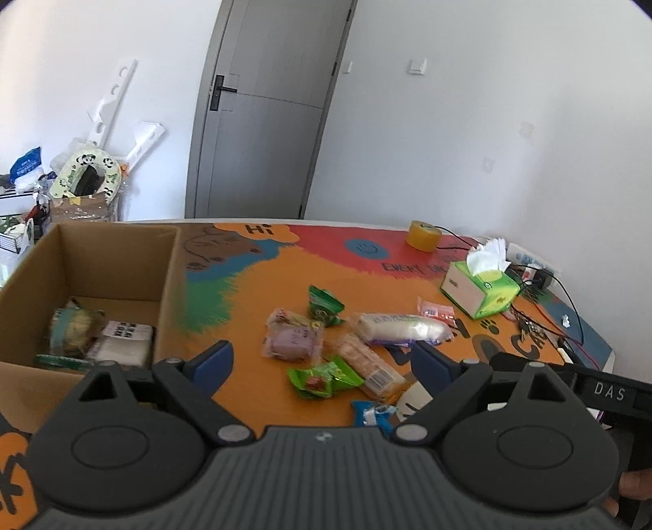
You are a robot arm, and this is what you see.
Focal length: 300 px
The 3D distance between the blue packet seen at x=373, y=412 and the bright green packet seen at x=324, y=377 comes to 5.7cm.
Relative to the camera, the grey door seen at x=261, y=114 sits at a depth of 175.6cm.
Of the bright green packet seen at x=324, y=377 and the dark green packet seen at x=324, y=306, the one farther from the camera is the dark green packet.
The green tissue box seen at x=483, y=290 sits 44.8cm from the camera.
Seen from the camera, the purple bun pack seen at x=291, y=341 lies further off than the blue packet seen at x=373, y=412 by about 6.8cm.
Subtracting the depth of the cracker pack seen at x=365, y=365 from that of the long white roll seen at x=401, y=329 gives 5.8cm.
